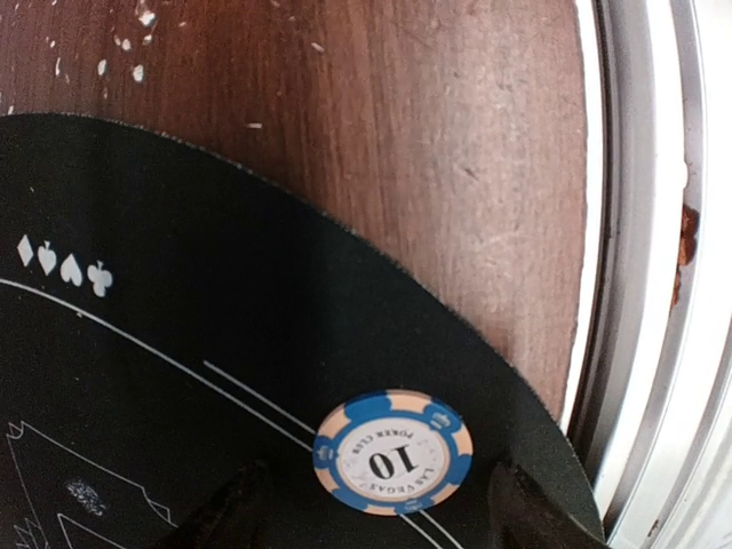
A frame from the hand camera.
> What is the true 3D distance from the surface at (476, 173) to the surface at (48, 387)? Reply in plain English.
Looks like 139 millimeters.
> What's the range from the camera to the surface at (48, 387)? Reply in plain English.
I'd say 90 millimeters.
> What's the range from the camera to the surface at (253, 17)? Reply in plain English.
That's 68 millimeters.
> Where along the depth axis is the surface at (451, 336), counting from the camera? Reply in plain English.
Roughly 83 millimeters.
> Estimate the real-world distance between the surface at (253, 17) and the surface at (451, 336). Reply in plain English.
I get 84 millimeters.
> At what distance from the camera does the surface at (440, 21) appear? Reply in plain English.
Approximately 68 millimeters.
